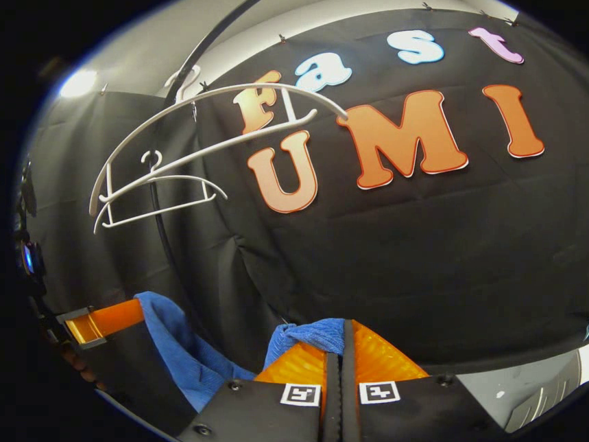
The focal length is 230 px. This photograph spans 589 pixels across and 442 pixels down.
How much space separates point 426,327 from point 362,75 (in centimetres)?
119.9

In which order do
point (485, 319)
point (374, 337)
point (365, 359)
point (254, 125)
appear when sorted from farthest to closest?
1. point (254, 125)
2. point (485, 319)
3. point (374, 337)
4. point (365, 359)

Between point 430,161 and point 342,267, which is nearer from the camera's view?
point 430,161

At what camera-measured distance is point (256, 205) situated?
3.261 ft

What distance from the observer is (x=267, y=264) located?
1.050m

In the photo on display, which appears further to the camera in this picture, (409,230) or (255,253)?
(255,253)

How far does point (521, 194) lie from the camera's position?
41.8cm

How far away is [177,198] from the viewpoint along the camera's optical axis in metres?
1.075

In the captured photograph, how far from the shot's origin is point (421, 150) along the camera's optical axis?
0.593 metres

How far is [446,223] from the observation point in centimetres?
59.6

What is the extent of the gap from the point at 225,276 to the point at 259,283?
0.179m

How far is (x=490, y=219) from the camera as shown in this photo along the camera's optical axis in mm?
505

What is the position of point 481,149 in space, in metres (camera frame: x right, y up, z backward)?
(0.578, 0.277, -0.475)

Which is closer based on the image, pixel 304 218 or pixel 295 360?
pixel 295 360

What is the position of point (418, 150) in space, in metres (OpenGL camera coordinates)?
(0.392, 0.269, -0.599)

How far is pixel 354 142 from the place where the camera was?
0.705 m

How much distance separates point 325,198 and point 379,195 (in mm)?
204

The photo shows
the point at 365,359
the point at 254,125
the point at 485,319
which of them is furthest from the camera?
the point at 254,125

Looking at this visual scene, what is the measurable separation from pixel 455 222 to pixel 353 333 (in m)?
0.682

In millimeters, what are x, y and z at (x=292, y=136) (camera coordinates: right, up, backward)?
(-20, 381, -820)

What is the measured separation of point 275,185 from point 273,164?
10.3cm

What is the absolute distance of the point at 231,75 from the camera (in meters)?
0.944

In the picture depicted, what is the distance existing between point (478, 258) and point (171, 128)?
1672 millimetres
